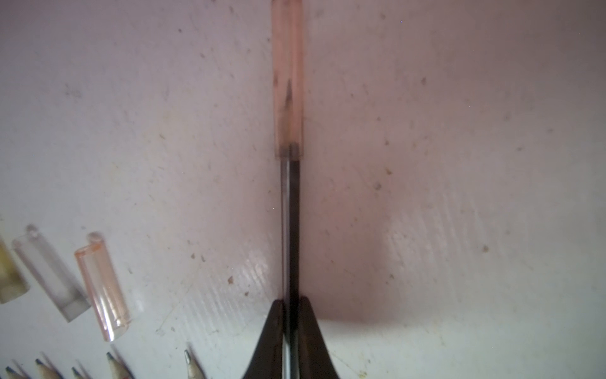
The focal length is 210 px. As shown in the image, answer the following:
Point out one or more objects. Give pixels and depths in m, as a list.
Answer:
- black pencil [290,229]: 0.087 m
- pale orange protective cover [288,78]: 0.075 m

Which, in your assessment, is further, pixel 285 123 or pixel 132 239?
pixel 132 239

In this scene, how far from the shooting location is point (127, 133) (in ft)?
0.29

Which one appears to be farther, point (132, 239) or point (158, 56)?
point (132, 239)

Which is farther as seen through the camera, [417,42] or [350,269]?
[350,269]

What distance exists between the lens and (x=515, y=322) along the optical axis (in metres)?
0.08

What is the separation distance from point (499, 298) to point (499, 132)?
2.35 inches

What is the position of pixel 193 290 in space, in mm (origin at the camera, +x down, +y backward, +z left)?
(47, -104, 49)

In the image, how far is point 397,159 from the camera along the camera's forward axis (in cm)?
7.6

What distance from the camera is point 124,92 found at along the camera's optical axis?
3.38 inches

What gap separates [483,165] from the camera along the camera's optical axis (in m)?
0.07

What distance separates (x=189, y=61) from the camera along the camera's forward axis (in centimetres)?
7.9

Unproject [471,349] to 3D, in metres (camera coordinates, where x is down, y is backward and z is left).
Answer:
(0.063, -0.089, -0.075)

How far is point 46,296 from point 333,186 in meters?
0.17

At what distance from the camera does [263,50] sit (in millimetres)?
75

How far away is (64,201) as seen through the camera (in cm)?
10.3

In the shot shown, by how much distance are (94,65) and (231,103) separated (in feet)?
0.20

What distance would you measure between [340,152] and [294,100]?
0.080 feet
